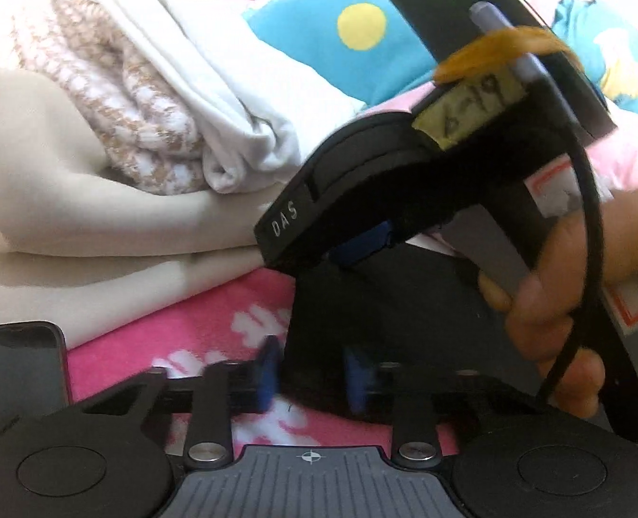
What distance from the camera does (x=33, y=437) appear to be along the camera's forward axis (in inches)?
1.98

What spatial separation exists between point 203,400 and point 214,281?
0.312ft

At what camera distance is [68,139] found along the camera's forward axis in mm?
97

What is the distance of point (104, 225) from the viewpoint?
0.112 m

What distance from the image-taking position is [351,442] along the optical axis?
0.430ft

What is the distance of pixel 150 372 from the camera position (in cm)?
9.2

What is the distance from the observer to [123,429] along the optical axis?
0.061 meters

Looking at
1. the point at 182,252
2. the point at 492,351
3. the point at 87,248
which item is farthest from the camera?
the point at 492,351

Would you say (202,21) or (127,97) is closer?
(127,97)

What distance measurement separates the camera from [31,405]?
3.10 inches

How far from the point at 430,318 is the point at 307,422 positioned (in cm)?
11.4

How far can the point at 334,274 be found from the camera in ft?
0.689

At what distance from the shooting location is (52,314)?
105 millimetres

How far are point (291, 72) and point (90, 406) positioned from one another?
0.982 feet

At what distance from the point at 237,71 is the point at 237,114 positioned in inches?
1.52

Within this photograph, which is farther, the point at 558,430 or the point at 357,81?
the point at 357,81

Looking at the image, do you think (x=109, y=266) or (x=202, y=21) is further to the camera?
(x=202, y=21)

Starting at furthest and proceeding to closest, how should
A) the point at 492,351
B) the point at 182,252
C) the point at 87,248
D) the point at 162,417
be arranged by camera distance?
the point at 492,351
the point at 182,252
the point at 87,248
the point at 162,417

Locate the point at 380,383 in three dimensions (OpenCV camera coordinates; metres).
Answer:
(0.017, 0.035, 0.094)

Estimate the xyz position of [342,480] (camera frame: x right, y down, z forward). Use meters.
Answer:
(0.004, 0.039, 0.054)

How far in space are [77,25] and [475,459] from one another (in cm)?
24.5

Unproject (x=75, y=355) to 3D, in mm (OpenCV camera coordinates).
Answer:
(-94, 37, 111)

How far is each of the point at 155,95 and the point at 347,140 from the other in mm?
93
